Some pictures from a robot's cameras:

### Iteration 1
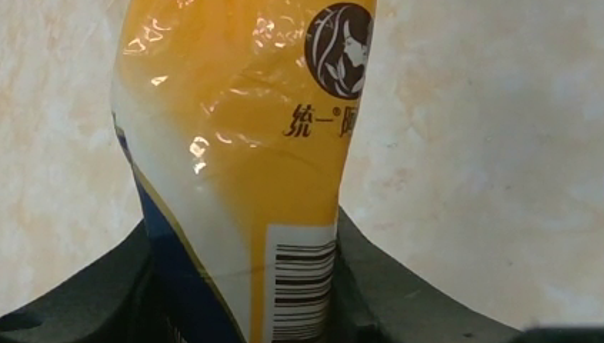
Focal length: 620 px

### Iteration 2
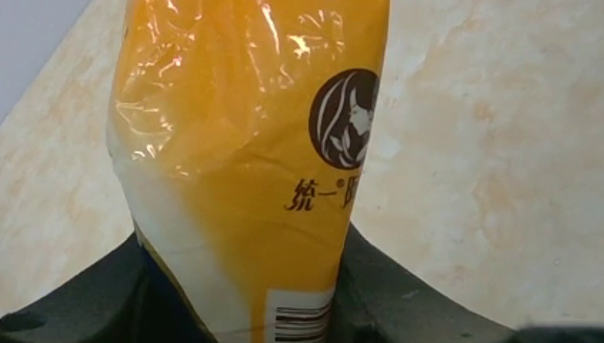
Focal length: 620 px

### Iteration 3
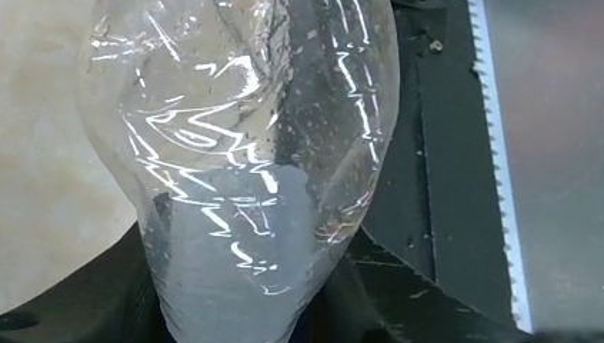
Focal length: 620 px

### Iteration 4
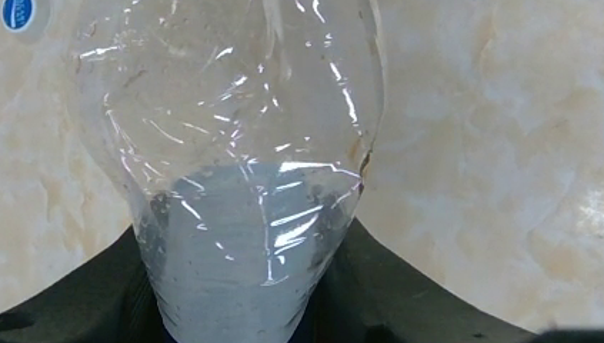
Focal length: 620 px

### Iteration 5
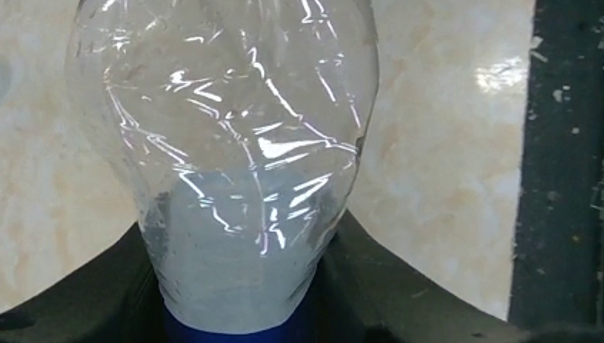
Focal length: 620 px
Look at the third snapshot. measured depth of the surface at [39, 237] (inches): 11.6
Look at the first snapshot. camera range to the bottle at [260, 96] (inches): 3.2
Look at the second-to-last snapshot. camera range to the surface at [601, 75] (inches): 10.3
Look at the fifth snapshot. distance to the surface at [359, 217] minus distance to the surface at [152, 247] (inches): 9.2
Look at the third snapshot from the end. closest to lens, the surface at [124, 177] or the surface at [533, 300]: surface at [124, 177]
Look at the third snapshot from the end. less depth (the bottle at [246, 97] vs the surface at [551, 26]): bottle at [246, 97]
